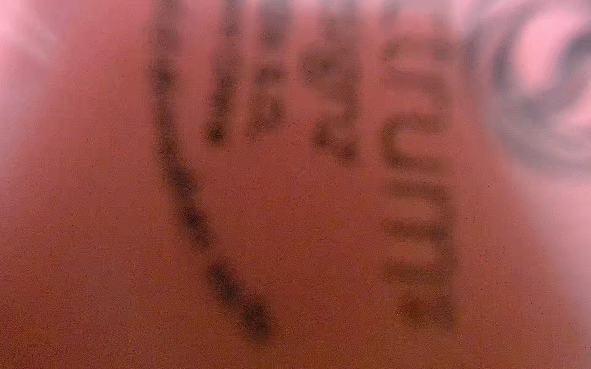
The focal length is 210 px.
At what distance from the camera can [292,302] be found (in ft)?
0.097

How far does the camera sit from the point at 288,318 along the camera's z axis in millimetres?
30
